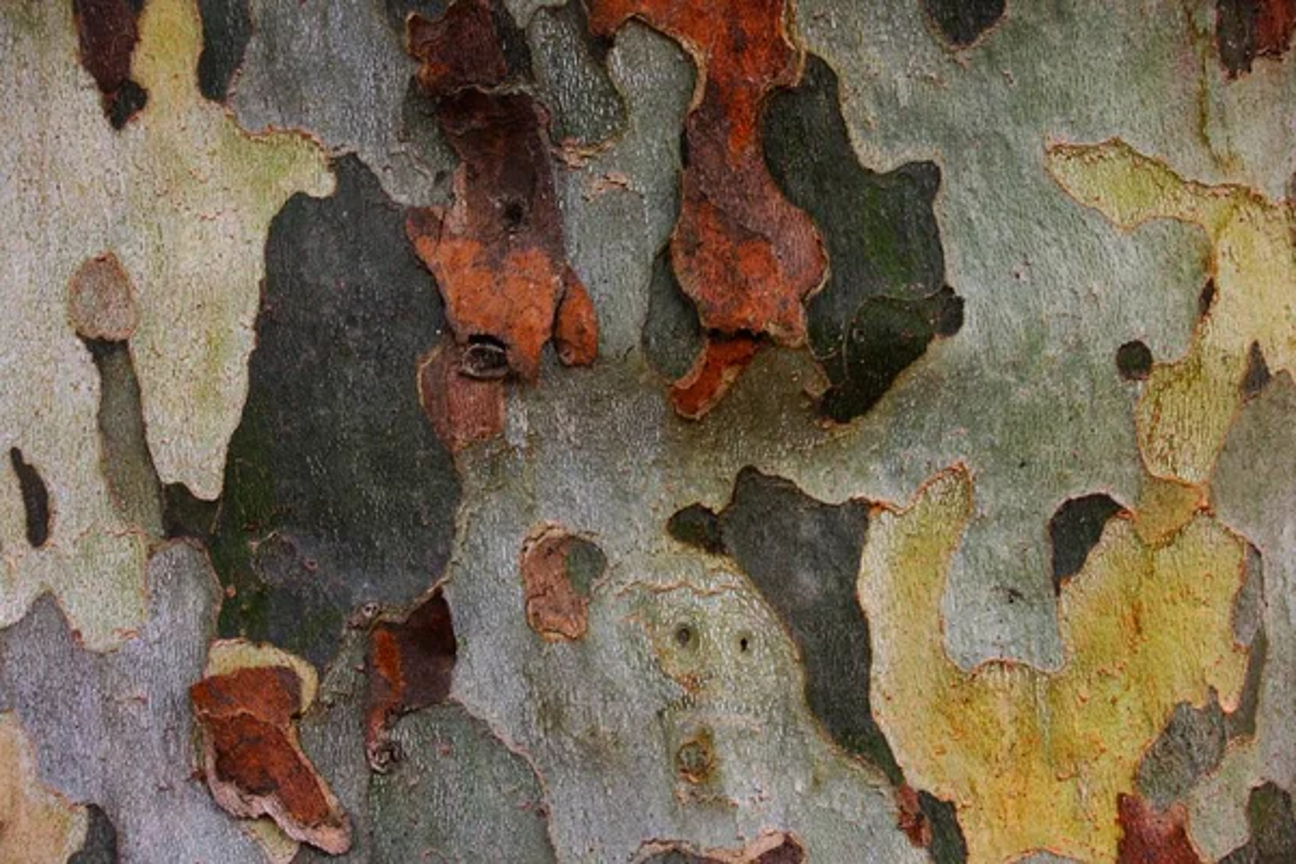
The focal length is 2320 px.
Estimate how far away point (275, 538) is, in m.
0.62
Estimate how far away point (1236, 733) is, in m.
0.63
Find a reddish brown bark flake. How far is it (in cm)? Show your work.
Pixel: (264, 754)
Endpoints: (217, 677), (335, 854)
Apparent span = √((335 - 217)² + (854 - 677)²) = 213 px
Physical span ≈ 5.7 cm
Distance from the camera = focal length × physical span / apparent span = 2320 × 5.7 / 213 = 62.1 cm
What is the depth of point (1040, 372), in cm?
60.3
